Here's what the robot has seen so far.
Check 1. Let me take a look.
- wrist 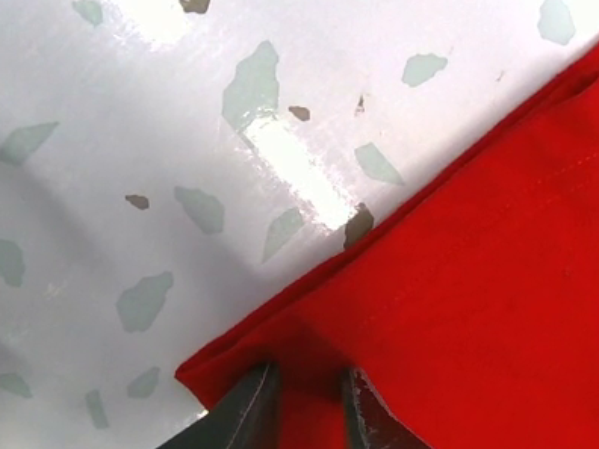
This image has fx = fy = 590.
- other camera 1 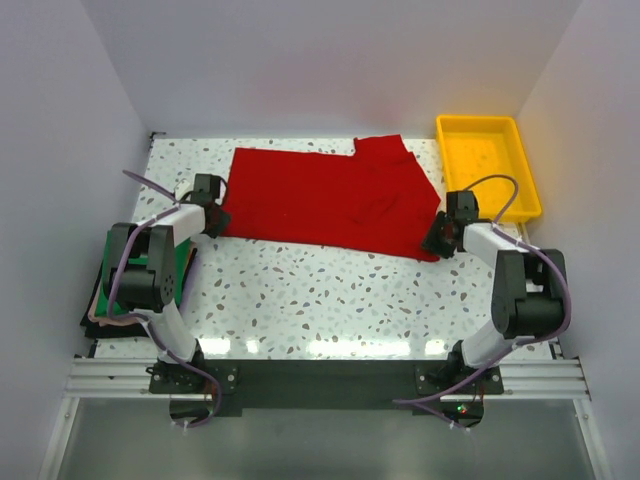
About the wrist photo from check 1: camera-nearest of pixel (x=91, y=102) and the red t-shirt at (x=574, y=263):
pixel (x=91, y=102)
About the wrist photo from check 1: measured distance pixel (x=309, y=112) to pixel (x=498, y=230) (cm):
5.9
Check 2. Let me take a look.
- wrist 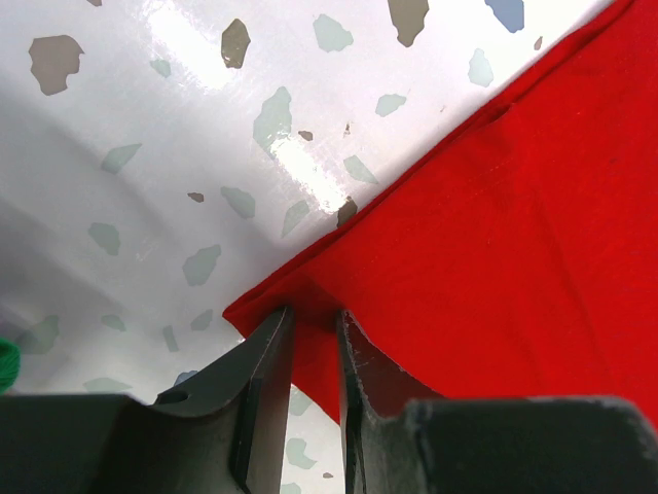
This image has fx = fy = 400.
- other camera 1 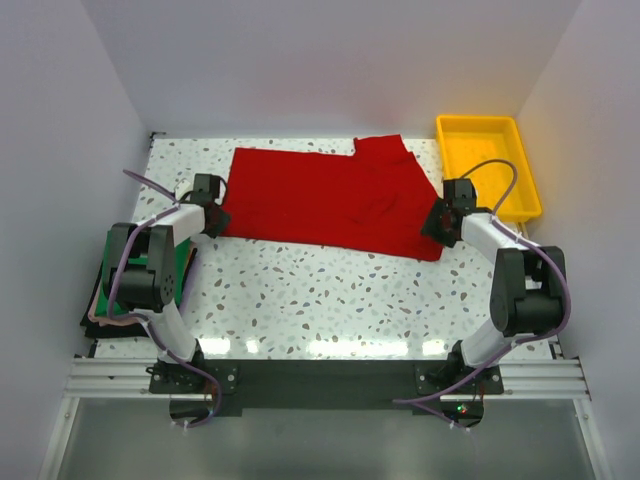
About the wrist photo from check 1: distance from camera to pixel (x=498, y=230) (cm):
15.4
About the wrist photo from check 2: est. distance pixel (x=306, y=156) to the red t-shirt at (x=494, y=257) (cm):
9.0
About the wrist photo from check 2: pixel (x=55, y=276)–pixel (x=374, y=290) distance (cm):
11.0
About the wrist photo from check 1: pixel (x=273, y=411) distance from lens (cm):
13.9
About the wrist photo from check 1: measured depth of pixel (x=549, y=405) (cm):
17.2
